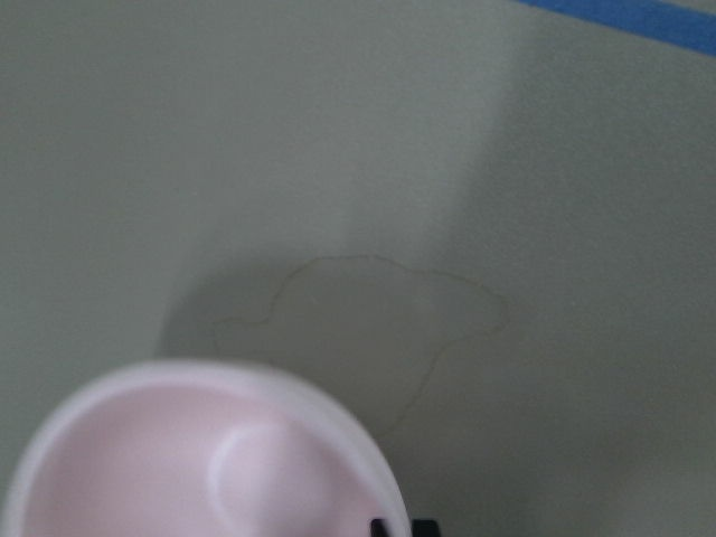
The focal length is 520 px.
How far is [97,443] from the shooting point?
18.2 centimetres

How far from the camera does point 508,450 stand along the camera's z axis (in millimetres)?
174

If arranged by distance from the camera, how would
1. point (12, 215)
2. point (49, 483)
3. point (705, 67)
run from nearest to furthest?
point (705, 67)
point (49, 483)
point (12, 215)

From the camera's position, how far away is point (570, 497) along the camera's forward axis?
17.1cm

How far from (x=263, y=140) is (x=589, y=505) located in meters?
0.166

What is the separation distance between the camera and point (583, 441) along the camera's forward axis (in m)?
0.168

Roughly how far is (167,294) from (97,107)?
0.077 m

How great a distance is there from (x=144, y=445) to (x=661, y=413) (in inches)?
6.87

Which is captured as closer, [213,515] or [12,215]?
[213,515]

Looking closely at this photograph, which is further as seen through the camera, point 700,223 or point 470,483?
point 470,483

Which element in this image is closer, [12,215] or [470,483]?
[470,483]

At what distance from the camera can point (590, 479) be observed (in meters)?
0.168

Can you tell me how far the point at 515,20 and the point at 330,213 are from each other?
84mm

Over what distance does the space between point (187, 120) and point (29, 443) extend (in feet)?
0.535

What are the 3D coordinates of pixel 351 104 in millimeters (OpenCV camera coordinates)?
(-2, -55, 174)

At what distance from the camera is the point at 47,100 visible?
0.206 metres

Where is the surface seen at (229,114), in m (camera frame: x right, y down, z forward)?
(-0.046, -0.055, 0.186)

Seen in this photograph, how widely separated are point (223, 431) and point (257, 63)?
0.437ft

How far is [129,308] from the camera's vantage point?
0.207 metres

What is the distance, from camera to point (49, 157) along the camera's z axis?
209 mm

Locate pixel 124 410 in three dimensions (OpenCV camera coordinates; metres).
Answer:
(-0.082, 0.050, 0.181)

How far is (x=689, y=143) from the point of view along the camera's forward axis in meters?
0.150

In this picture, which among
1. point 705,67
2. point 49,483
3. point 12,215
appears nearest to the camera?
point 705,67
